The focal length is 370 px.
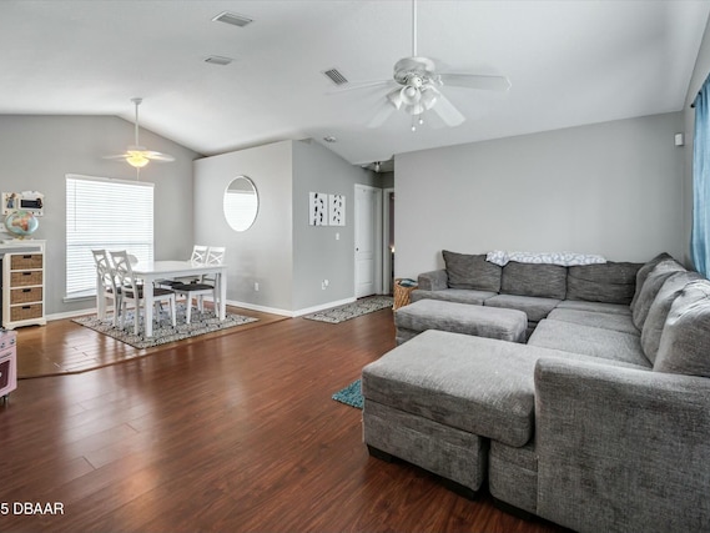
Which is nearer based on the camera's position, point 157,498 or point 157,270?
point 157,498

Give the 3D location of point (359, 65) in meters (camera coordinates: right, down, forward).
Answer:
(0.05, -1.89, 3.46)

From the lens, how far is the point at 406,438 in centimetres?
175

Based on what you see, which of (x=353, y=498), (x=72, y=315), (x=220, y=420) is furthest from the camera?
(x=72, y=315)

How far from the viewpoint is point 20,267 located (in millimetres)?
4450

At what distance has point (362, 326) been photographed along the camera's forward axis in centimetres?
467

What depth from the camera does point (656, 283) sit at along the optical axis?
2.57 m

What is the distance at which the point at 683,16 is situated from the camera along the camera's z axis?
2.54 meters

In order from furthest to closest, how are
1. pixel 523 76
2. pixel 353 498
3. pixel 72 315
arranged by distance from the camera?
pixel 72 315
pixel 523 76
pixel 353 498

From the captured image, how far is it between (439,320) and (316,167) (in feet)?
11.4

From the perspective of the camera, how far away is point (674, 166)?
3690 millimetres

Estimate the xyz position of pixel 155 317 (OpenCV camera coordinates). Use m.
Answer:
(-2.66, 0.68, 4.98)

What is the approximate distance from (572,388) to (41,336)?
16.9 ft

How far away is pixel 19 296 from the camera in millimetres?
4466

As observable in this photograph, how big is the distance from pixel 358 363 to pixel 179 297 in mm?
4216

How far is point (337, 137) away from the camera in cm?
535

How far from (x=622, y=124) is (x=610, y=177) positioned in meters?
0.57

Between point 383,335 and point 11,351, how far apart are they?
3178 mm

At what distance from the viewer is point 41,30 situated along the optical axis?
2826 mm

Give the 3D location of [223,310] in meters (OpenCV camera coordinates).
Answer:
(-1.71, 0.57, 4.86)

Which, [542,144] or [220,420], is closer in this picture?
[220,420]

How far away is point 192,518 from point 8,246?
4257mm

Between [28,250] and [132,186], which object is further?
[132,186]
